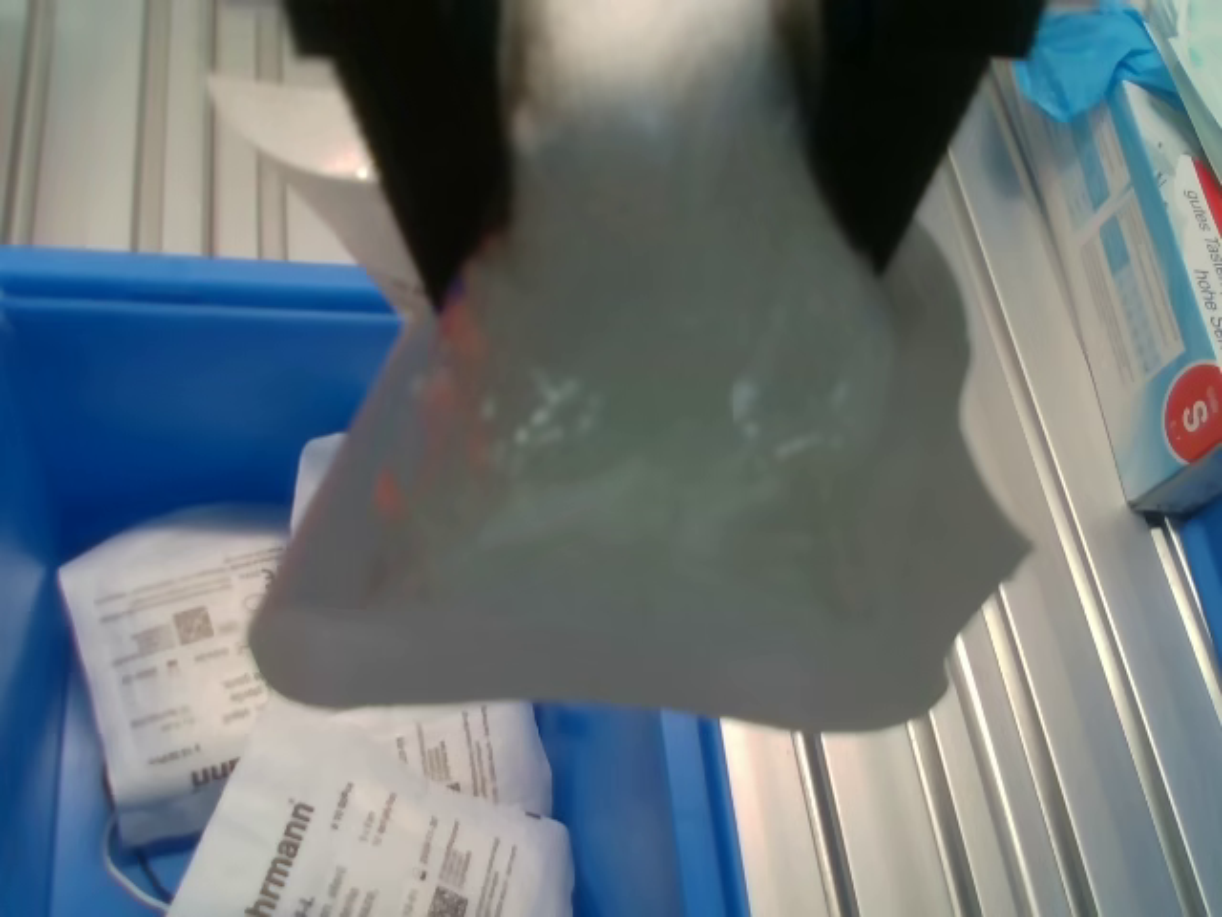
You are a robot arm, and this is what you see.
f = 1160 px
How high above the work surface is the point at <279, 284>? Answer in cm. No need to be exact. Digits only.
13
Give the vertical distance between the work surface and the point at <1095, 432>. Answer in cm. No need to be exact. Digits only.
0
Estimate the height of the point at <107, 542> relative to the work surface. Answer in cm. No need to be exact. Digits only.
3
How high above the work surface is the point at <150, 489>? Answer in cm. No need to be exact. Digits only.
4
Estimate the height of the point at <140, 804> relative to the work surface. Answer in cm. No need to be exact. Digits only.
2
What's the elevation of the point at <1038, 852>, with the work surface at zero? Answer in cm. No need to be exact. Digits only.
0
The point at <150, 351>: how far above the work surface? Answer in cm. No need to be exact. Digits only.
11
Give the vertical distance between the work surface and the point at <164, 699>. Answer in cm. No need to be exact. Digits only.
3
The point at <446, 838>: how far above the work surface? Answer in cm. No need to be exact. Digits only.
6
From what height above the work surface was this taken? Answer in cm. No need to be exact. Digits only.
34
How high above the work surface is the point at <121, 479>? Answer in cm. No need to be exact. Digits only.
5
